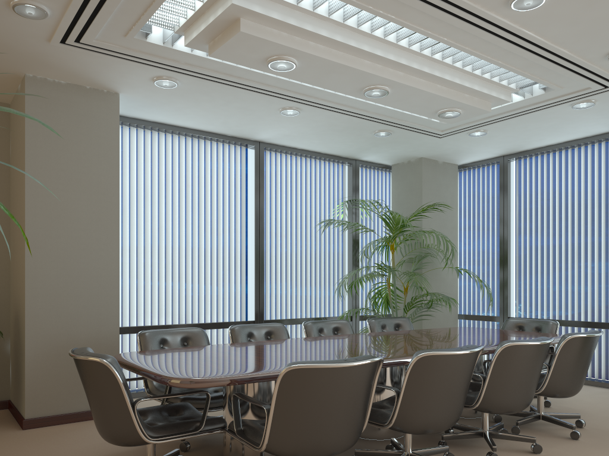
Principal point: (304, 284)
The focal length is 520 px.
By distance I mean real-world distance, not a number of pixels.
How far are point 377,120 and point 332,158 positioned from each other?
1.63 metres

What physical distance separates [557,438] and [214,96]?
14.0 ft

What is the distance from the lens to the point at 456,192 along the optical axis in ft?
25.8

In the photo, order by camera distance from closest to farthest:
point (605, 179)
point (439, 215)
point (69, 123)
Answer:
point (69, 123) → point (605, 179) → point (439, 215)

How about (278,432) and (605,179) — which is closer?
(278,432)

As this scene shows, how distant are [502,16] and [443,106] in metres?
1.25

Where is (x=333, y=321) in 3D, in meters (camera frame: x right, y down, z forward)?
(0.31, 0.40, 5.60)

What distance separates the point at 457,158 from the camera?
24.7 feet

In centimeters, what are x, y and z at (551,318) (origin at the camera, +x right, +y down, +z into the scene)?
(324, 46, 689)

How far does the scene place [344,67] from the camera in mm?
3909

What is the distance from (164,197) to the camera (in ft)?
19.7

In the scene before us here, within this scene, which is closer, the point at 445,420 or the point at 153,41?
the point at 445,420

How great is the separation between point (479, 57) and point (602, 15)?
88cm

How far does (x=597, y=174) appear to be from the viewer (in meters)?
6.41

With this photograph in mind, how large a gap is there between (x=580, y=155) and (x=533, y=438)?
433 cm

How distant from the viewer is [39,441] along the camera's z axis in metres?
4.13

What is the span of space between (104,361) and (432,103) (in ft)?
11.6

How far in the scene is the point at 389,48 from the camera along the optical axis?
395 cm

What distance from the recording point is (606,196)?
6.38 meters

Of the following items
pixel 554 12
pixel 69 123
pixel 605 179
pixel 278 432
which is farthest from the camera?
pixel 605 179

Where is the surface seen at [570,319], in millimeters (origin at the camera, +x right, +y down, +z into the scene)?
(3388, 459, 6676)

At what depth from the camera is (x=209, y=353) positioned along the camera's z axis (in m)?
3.71
